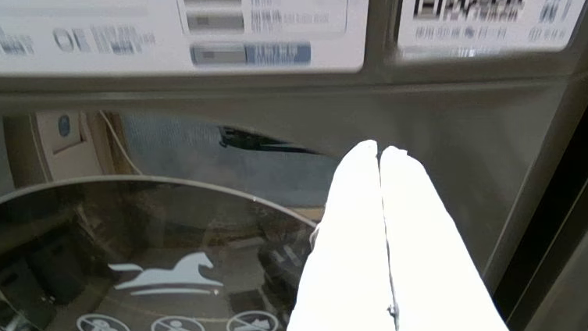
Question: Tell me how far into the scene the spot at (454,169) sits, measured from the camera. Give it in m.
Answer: 0.360 m

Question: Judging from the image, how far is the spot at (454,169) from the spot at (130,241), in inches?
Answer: 10.7 in

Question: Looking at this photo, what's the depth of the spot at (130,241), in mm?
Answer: 442 mm

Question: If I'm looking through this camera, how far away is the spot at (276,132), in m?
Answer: 0.329 m

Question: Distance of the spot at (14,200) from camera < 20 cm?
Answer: no

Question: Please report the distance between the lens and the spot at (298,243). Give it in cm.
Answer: 43.3 cm

